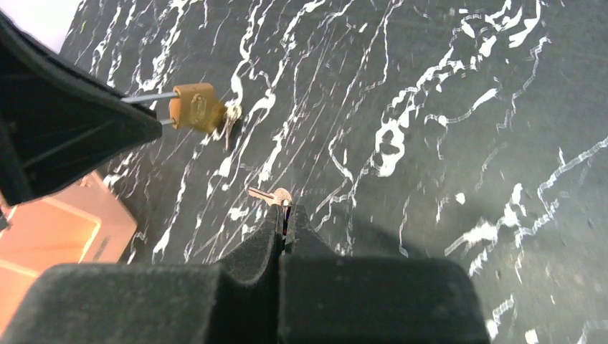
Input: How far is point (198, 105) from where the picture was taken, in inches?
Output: Point (198, 105) is at a depth of 11.2 in.
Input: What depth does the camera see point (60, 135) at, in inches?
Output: Relative to the camera, point (60, 135) sits at a depth of 5.6 in.
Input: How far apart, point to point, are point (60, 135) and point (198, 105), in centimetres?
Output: Going straight from point (60, 135) to point (198, 105) covers 15.0 cm.
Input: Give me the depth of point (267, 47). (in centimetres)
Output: The z-distance from the camera to point (267, 47) is 31.0 cm.
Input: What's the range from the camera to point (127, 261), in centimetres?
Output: Point (127, 261) appears at a camera distance of 34.9 cm.
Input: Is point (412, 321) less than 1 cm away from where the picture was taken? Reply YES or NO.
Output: NO
